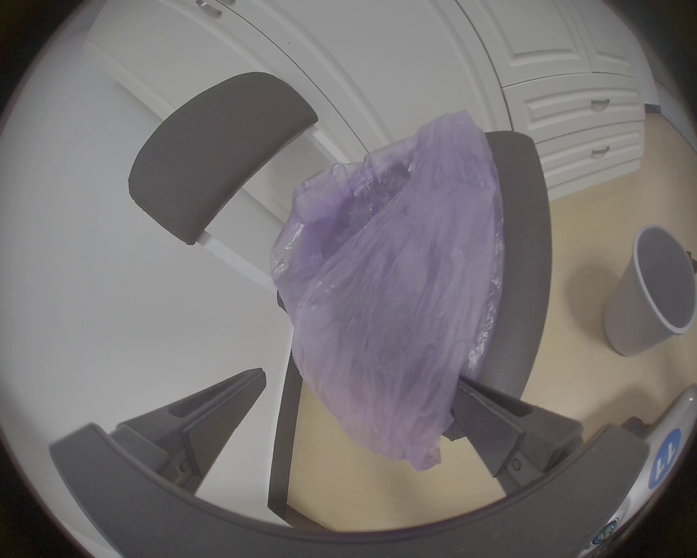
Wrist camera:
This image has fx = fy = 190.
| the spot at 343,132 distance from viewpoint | 16 in |
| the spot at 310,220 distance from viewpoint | 8 in |
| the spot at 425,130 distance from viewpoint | 8 in |
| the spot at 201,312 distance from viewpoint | 21 in |
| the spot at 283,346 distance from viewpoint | 30 in |
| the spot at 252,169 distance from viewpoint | 11 in |
